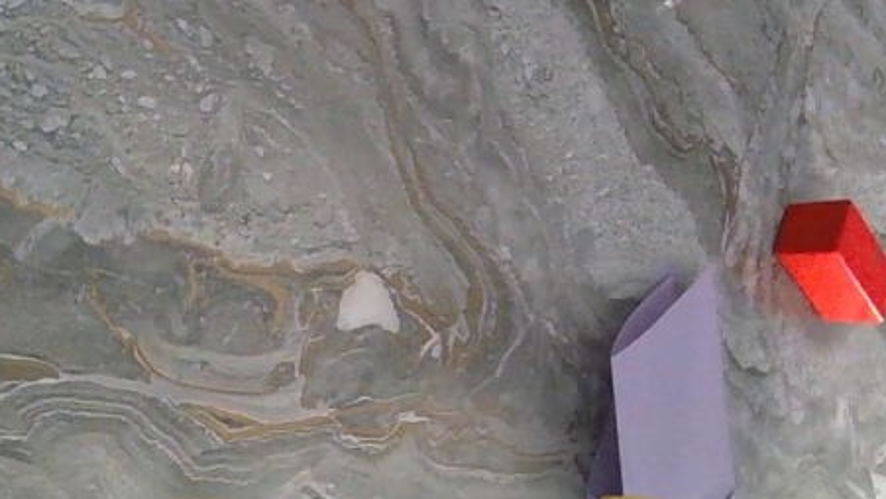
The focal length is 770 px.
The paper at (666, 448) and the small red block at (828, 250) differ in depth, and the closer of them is the paper.
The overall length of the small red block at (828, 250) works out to 68 mm.
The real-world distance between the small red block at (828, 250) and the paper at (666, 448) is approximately 128 mm.
